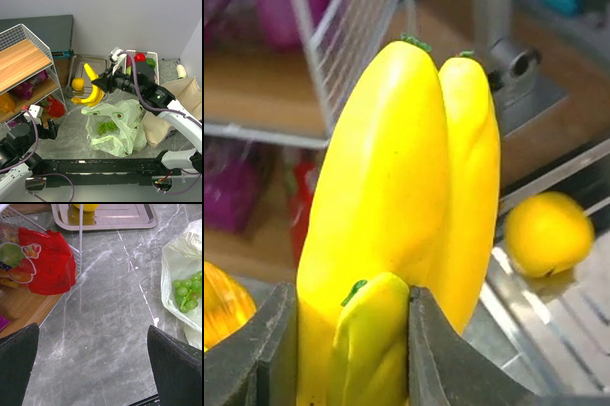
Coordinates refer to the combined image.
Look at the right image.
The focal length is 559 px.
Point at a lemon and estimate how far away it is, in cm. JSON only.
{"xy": [547, 233], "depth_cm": 49.3}
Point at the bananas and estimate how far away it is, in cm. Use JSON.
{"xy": [403, 206], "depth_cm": 13.2}
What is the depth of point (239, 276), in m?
0.587
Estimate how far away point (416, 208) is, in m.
0.135
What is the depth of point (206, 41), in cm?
39.0
